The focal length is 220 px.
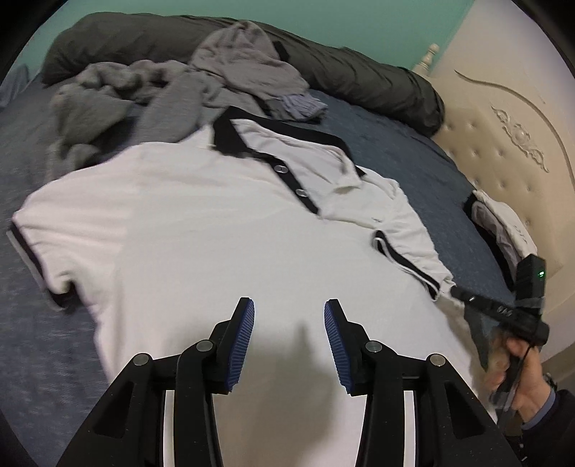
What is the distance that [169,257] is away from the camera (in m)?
0.167

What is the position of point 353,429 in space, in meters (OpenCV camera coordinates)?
(0.057, 0.160, 0.137)

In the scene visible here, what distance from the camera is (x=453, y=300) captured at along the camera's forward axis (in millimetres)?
284

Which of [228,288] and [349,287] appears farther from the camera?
[349,287]

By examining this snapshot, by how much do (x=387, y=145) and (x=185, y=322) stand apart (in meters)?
0.684

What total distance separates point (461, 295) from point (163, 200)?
38.7 cm

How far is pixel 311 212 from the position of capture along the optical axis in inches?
10.28

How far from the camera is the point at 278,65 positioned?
472 millimetres

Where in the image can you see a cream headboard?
(503,144)

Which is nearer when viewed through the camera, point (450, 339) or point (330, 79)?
point (450, 339)

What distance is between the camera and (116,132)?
225 millimetres

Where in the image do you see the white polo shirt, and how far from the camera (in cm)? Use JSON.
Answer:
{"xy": [201, 230], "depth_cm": 19.2}

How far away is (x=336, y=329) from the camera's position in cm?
9.4

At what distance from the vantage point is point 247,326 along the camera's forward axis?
99 millimetres

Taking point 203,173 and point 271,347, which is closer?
point 271,347

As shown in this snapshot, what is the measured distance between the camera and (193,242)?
0.183 meters

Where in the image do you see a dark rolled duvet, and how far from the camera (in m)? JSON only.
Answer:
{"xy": [359, 79], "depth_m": 0.655}

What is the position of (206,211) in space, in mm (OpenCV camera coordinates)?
(-80, -33, 204)

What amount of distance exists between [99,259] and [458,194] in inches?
35.92

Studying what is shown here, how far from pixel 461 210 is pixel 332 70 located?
663 millimetres
